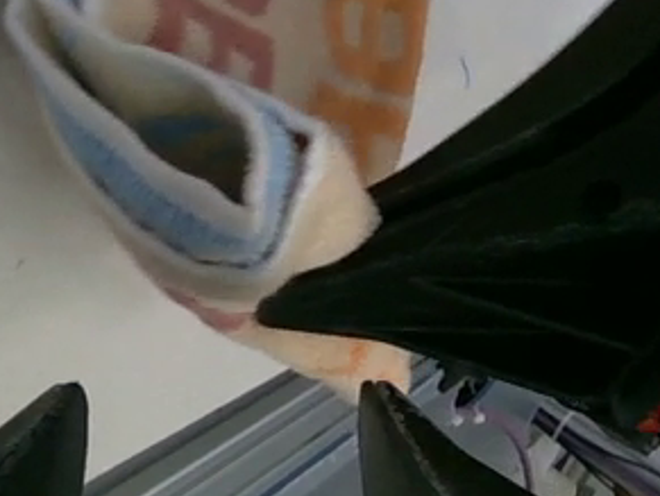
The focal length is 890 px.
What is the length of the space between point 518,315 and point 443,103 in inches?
7.80

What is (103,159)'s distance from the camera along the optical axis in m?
0.149

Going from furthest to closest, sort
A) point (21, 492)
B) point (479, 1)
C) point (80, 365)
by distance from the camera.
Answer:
point (479, 1), point (80, 365), point (21, 492)

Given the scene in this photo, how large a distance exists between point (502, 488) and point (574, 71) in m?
0.094

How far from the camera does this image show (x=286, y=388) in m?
0.396

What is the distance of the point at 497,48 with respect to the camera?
0.388 meters

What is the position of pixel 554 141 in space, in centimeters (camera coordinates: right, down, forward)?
(4.2, -2.0, 16.9)

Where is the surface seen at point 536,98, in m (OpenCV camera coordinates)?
(0.039, -0.029, 0.172)

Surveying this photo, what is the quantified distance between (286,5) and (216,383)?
164 millimetres

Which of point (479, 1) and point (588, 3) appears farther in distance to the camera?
point (588, 3)

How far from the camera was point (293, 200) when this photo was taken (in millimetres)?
144

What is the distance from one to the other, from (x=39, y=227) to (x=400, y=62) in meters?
0.123

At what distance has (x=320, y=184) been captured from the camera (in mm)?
148

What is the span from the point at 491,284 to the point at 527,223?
0.080ft

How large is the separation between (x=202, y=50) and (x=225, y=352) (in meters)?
0.156

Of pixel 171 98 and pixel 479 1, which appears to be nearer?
pixel 171 98

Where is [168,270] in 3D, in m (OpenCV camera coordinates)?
(-0.028, 0.004, 0.153)

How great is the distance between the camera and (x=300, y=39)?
0.237 metres

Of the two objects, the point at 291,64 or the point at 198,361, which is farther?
the point at 198,361

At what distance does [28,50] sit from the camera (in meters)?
0.153

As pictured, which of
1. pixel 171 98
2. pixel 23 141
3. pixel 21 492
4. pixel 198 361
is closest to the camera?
pixel 21 492

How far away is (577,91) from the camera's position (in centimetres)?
16.4

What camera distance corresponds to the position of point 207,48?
204 millimetres
